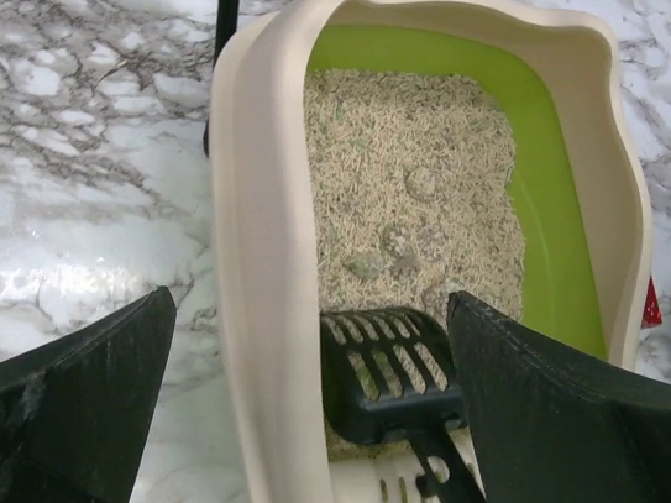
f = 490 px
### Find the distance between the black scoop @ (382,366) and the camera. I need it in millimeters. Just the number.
290

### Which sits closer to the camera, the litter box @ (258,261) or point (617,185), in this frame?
litter box @ (258,261)

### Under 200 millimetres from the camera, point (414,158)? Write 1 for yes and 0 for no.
0

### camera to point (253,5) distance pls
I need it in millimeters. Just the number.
385

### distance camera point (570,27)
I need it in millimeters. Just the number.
297

